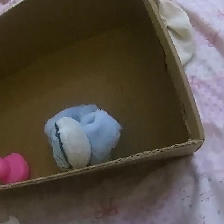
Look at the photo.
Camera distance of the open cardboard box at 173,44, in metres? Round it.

0.15

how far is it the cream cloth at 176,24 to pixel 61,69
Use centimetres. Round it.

17

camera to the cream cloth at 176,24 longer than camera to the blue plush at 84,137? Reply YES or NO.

YES

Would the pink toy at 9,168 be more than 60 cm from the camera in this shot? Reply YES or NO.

NO

